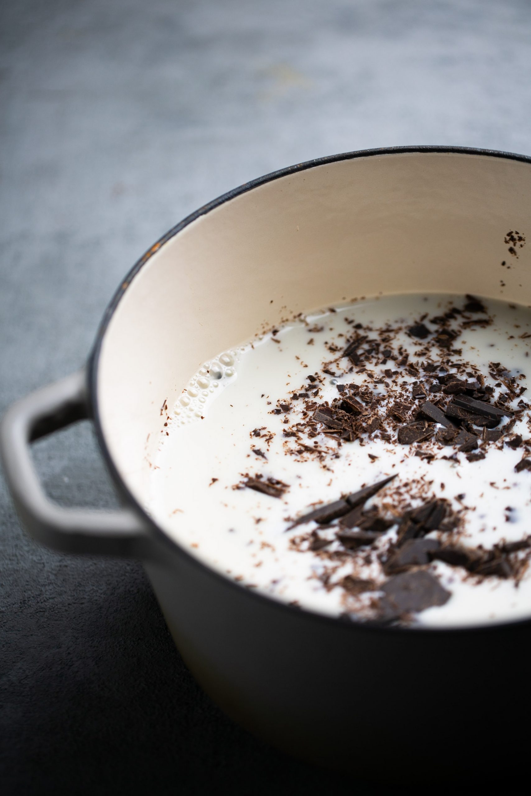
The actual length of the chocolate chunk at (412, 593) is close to 2.5 cm.
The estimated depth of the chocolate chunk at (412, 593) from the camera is 45.8 cm.
